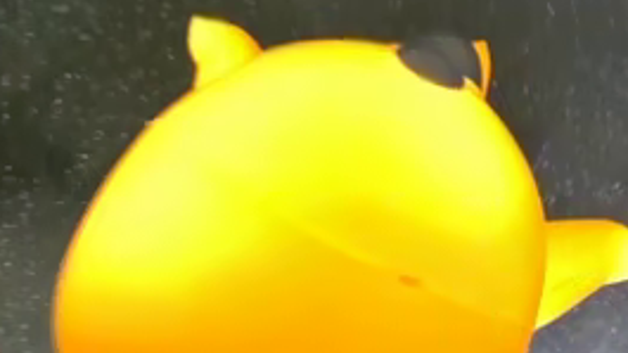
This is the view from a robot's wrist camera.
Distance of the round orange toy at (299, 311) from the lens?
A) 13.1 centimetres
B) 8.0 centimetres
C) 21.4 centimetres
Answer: B
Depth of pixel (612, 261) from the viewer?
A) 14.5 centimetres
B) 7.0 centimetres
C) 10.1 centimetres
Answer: A
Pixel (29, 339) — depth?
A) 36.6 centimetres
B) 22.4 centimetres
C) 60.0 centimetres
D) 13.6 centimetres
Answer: B
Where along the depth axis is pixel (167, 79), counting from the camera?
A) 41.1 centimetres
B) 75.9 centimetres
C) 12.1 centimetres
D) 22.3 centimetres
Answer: D
